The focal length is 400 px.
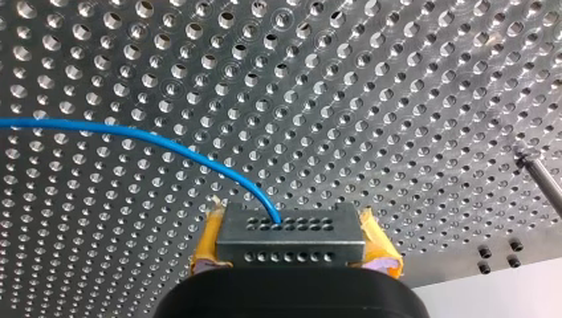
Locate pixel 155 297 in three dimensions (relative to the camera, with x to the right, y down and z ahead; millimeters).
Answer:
(-137, 137, 431)

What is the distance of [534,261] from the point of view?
413 millimetres

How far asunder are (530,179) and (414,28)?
0.599 feet

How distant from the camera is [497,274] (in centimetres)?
43.0

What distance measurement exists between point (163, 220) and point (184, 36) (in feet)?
0.56

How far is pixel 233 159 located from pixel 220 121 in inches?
1.46

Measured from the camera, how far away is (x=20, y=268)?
37.8 cm

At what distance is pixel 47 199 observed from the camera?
318mm

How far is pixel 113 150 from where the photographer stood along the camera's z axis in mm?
288

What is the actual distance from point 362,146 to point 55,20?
21.2cm

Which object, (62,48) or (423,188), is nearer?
(62,48)

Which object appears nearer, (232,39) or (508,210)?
(232,39)

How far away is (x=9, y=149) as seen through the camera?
282mm

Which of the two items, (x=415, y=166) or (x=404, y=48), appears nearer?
(x=404, y=48)

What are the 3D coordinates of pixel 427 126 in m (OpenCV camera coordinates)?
(0.104, -0.031, 0.286)

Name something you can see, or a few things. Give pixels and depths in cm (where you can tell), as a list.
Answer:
- blue cable (133, 133)
- grey block connector (289, 224): 11.9 cm
- perforated table (398, 80): 26.0 cm

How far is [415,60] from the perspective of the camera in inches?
9.86

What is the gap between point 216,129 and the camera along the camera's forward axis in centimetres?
27.9
